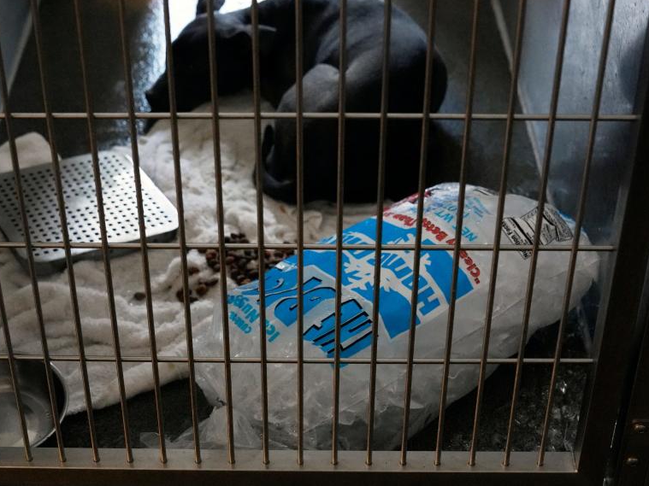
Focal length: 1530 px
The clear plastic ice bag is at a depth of 1.7 m.
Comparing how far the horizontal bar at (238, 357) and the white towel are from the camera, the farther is the white towel.
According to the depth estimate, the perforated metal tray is 2.0 m from the camera.
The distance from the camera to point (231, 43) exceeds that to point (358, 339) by 0.6 m.
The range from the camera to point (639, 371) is 1.5 m.
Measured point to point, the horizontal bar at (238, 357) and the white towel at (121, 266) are 0.4 m apart.
